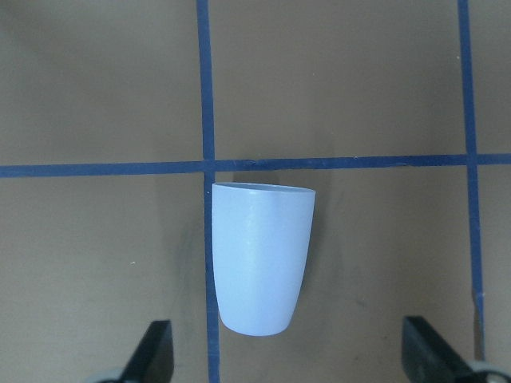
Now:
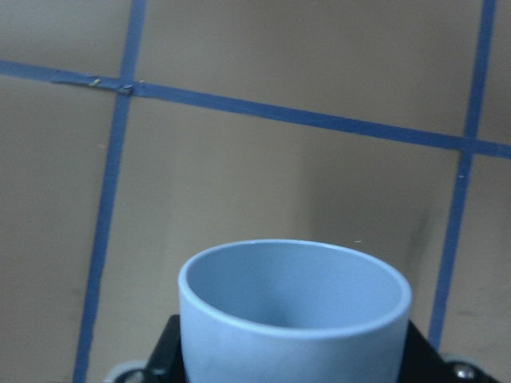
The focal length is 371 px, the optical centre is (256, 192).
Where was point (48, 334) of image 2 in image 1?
out of view
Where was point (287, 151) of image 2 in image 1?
[59, 200]
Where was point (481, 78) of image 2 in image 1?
[208, 110]
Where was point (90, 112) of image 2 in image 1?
out of view
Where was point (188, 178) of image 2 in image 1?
out of view
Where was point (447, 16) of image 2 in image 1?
[170, 66]
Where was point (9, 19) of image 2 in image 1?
out of view
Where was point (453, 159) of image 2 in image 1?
[198, 180]
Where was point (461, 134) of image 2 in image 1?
[201, 158]
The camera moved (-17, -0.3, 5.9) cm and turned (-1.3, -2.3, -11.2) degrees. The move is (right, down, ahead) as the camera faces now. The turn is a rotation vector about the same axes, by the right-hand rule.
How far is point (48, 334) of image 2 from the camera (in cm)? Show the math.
Match in image 1: out of view, so can't triangulate
Depth ~ 25.8 cm
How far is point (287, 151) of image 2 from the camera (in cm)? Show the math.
Match in image 1: (59, 200)
Lens distortion: small
With the camera's turn undone = (59, 200) rotated by (1.3, 2.3, 11.2) degrees = (80, 155)
Shift in x = 80 - 287 = -207 px
Pixels from centre = 80 - 256 = -176 px
Depth = (focal length * move right - pixels from centre * move ahead) / shift = (371 * (-17) - (-176) * 5.9) / (-207) = (-6307 - (-1038.4)) / (-207) = -5268.6 / (-207) = 25.5 cm
